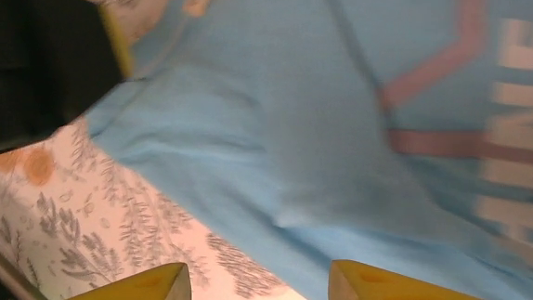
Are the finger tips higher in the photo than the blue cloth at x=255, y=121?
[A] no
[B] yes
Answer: A
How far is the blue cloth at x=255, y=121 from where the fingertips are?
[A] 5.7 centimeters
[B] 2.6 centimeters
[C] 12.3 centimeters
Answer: C
